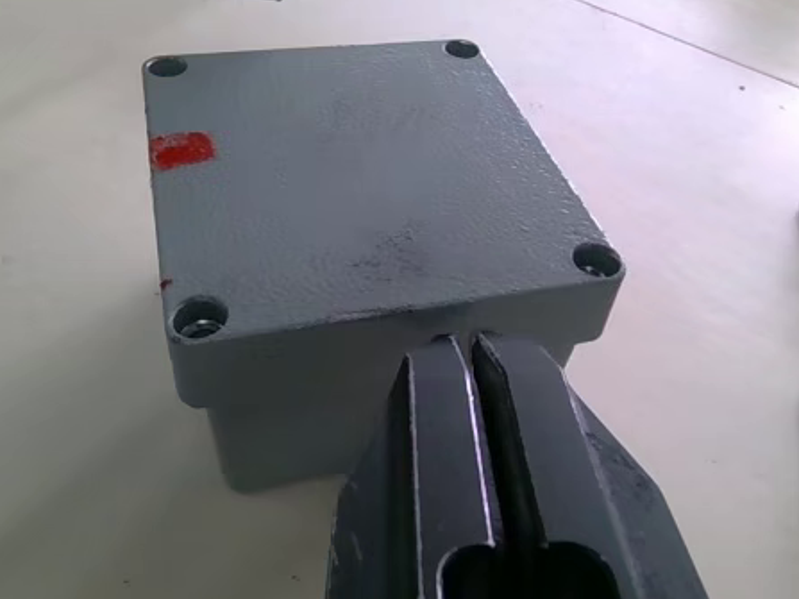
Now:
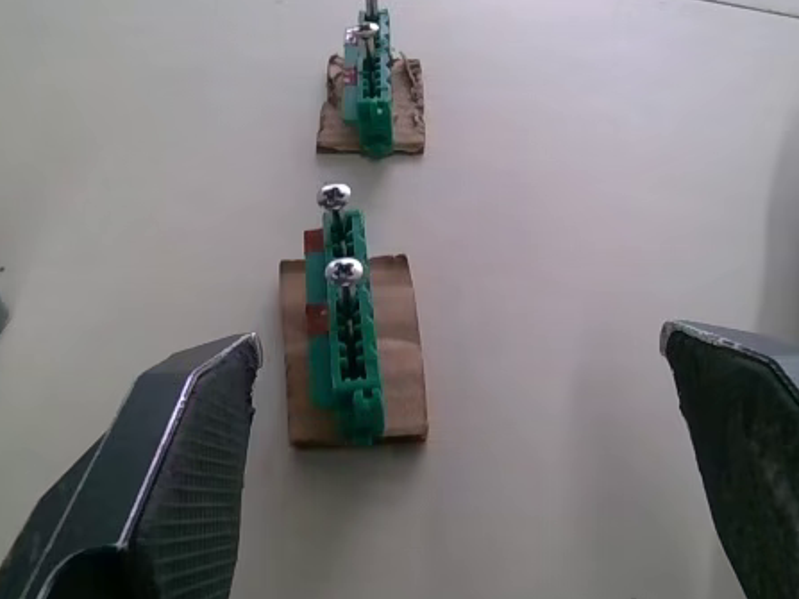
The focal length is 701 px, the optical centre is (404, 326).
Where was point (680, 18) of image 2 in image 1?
out of view
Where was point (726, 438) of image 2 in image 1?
on the gripper
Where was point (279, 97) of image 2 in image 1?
[762, 223]
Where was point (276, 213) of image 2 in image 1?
[783, 332]
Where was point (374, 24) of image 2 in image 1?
out of view
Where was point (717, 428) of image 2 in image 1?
on the gripper
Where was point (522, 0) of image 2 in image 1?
out of view
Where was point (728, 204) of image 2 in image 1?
out of view
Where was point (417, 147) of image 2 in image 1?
out of view
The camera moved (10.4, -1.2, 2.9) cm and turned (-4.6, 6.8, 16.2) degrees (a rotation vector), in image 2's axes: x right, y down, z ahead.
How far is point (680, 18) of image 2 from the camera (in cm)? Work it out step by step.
Same point in image 1: out of view, so can't triangulate
Estimated depth ~ 21.4 cm
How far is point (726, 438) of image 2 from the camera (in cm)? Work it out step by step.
Same point in image 1: it moves with the camera, so can't triangulate
Estimated depth ~ 8.5 cm
